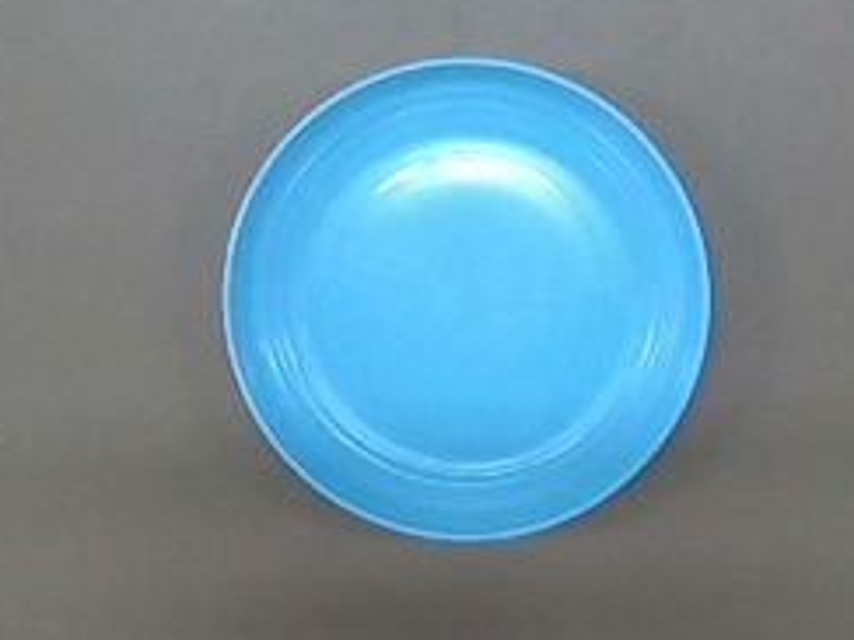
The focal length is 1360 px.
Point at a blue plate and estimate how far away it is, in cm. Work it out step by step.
Position in the image: (463, 257)
Edge pixels: (225, 300), (708, 300)
Apparent size = 708 − 225 = 483 px
Physical size ≈ 19.7 cm
Depth = focal length × physical size ÷ apparent size = 1360 × 19.7 ÷ 483 = 55.5 cm
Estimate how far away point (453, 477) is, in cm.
57.0
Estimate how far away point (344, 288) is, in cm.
57.0
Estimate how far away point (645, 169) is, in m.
0.550
